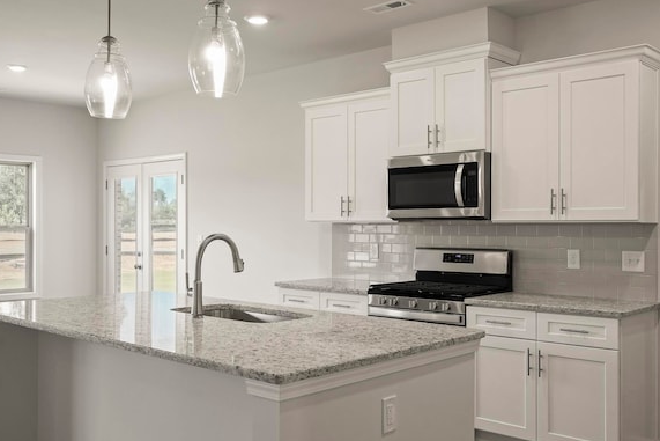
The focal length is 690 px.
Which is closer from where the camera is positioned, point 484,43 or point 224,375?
point 224,375

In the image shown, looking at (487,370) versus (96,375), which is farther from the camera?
(487,370)

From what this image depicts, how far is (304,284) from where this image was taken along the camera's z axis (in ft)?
16.4

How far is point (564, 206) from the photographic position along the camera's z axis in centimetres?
390

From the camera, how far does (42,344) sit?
3.58 metres

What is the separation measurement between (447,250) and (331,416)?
110 inches

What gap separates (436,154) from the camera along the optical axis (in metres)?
4.39

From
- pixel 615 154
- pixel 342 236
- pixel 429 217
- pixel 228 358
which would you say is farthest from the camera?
pixel 342 236

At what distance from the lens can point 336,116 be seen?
507cm

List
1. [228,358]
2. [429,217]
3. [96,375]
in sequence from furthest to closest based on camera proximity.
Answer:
1. [429,217]
2. [96,375]
3. [228,358]

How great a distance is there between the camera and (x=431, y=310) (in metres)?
4.11

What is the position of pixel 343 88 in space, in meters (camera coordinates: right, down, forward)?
(0.11, -1.04, 5.45)

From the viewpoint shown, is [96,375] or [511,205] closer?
[96,375]

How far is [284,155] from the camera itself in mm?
5894

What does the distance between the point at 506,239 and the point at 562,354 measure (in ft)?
3.29

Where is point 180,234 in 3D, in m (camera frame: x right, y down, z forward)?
(-1.51, 0.14, 6.90)

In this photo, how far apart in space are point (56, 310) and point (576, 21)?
340cm

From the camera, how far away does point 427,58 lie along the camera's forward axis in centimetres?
441

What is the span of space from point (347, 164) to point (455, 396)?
267 cm

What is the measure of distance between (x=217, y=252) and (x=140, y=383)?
11.8 ft

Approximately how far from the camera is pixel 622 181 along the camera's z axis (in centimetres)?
370

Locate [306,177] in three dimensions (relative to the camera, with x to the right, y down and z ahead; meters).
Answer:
(-0.18, -0.33, 5.27)

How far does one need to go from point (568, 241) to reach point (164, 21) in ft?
9.69
